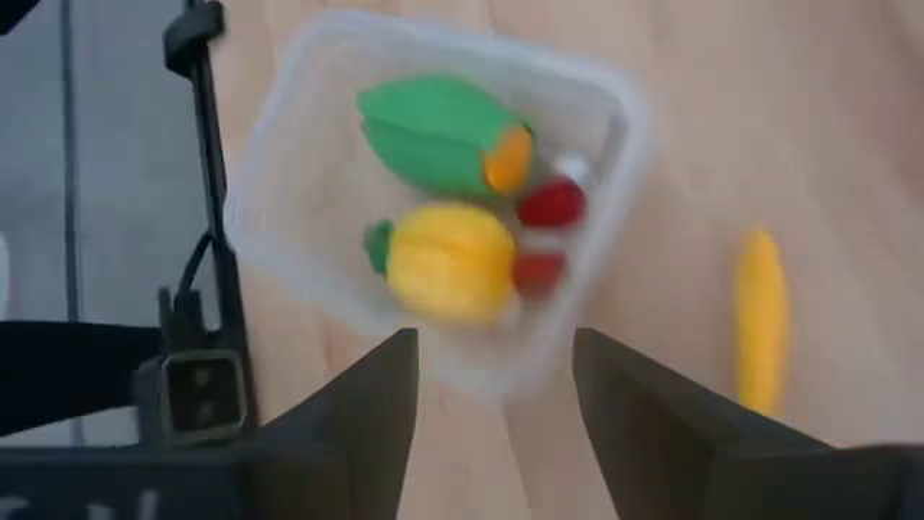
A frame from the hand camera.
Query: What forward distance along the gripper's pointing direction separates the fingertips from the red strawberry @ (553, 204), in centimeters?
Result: ~9.4 cm.
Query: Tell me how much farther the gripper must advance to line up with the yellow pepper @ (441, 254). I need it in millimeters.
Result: ~70 mm.
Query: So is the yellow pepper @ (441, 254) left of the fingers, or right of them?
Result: Left.
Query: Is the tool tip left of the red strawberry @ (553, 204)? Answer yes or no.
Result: Yes.
